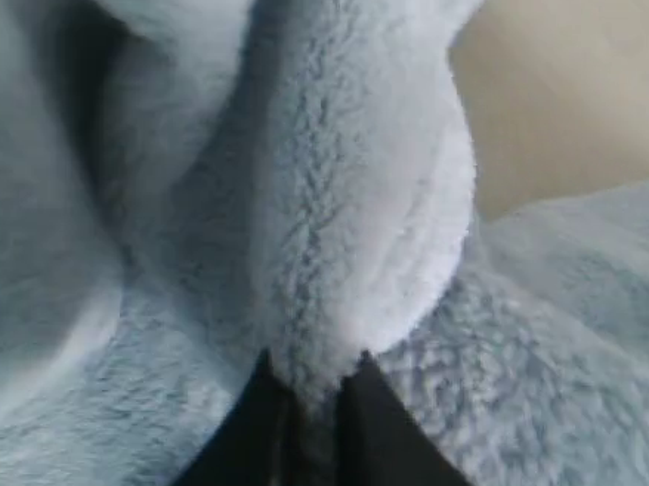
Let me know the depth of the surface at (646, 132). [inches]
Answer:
About 9 in
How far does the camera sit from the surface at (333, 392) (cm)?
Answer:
About 10 cm
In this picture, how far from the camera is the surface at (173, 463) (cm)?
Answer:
About 17 cm
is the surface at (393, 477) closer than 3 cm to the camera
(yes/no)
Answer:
No
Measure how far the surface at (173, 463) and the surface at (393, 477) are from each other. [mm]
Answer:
About 101 mm
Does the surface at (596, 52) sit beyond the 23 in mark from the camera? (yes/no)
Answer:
No
